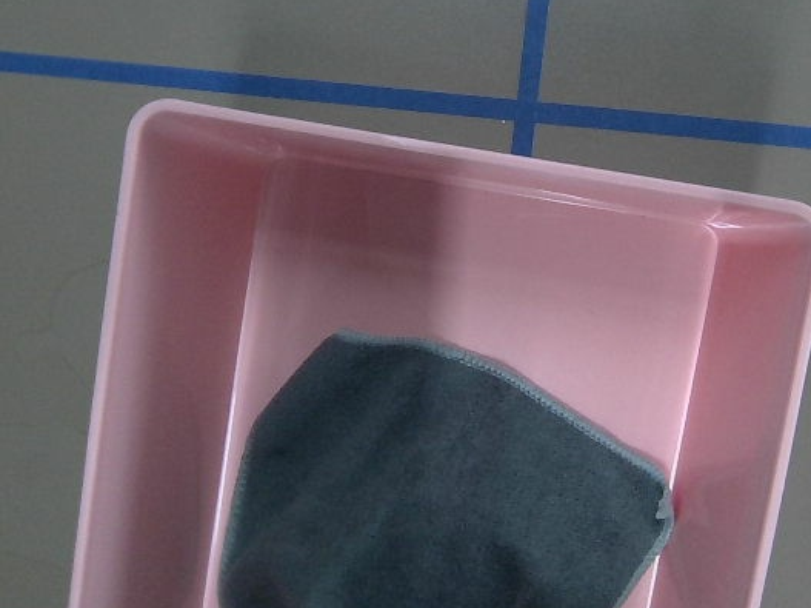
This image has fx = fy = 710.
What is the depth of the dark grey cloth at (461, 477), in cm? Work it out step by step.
Actual size: about 20.8 cm
Endpoints: (239, 477), (662, 477)
Apparent size = 662 - 239 = 423 px
Distance from the camera = focal length * actual size / apparent size = 710 * 20.8 / 423 = 34.9 cm
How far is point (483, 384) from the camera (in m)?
0.343
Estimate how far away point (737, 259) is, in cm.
31.0
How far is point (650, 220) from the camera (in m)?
0.333
